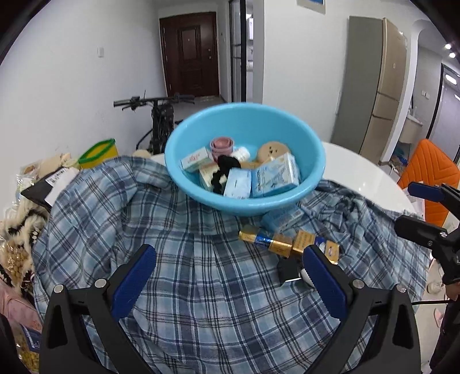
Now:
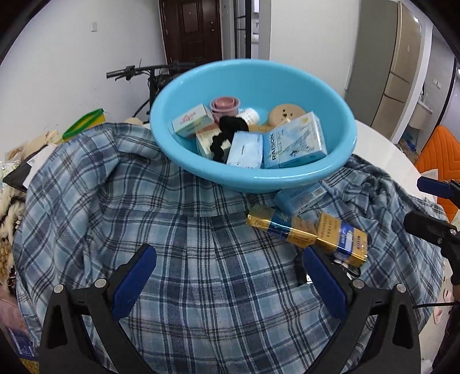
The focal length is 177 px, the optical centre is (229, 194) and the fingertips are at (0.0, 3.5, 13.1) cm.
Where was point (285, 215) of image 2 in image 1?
[268, 232]
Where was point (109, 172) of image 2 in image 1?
[130, 198]
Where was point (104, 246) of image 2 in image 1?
[125, 256]
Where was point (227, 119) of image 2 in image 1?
[223, 158]
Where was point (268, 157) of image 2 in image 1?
[255, 188]
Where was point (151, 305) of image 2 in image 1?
[166, 301]
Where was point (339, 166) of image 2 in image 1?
[307, 193]
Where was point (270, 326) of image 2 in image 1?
[259, 316]
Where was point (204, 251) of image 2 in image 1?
[207, 260]
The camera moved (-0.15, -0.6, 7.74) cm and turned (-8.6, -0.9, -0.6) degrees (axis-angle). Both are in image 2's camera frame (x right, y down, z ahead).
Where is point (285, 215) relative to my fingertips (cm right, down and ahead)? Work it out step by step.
Match in image 1: (268, 232)
Lens distortion: small
With the camera's turn undone = (268, 232) rotated by (8.6, 0.9, 0.6) degrees = (270, 205)
Shift in x = 270 - 285 = -15 px
Pixels from centre = 270 - 229 = 41 px
Depth = (focal length · move right - pixels from centre · move ahead) / shift = (177 · (-0.15) - 41 · 7.74) / (-15) = (-26.55 - 317.34) / (-15) = -343.89 / (-15) = 22.9 cm
Right of the camera ≈ 7.5 cm
Down from the camera ≈ 2.8 cm
Offset = (right, down, depth) - fingertips = (7.5, 2.8, 22.9) - (0.0, 3.5, 13.1) = (7.5, -0.7, 9.8) cm
Would closing now pinch that exact spot? no
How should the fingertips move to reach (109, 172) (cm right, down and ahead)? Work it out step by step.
Match in image 1: (130, 198)
Lens distortion: too large to triangulate
Depth ≈ 22.8 cm
Right of the camera ≈ -18.7 cm
Down from the camera ≈ -3.4 cm
Offset = (right, down, depth) - fingertips = (-18.7, -3.4, 22.8) - (0.0, 3.5, 13.1) = (-18.7, -6.9, 9.7) cm
Would closing now pinch that exact spot? no
